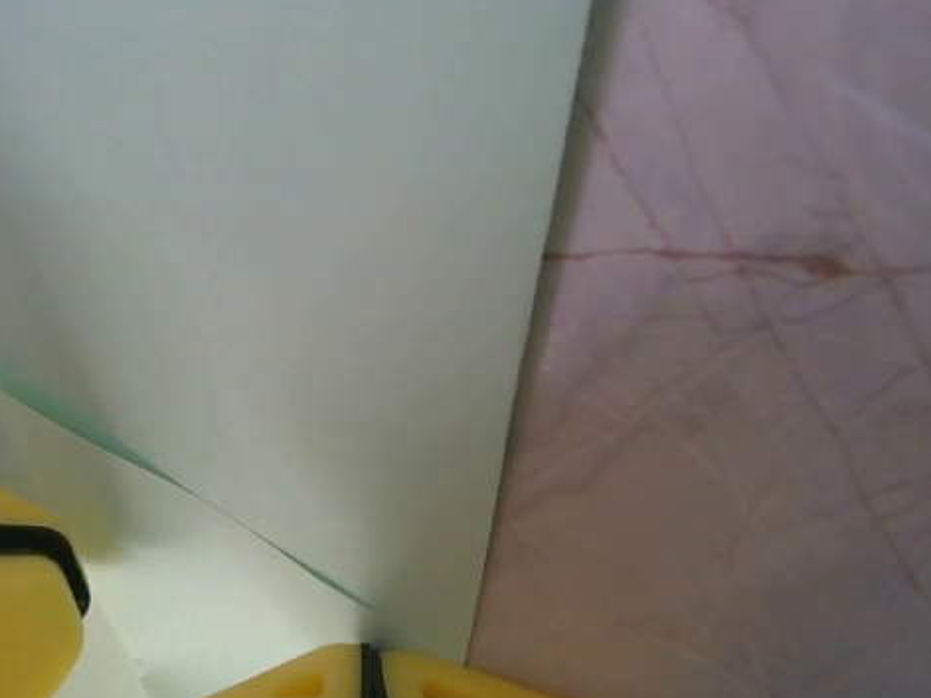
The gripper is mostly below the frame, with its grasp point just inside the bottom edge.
Query: From the hand camera, give the paper located at (246,153)'s vertical offset from the gripper centerline.
Result: up by 6.0 centimetres
Query: Lateral offset direction of the paper located at (246,153) relative to the TCP: left or right?
Result: left
Query: Is the gripper going to be short of the paper located at (246,153) even after moving 2 centimetres in the direction it points? (yes/no)
Result: no
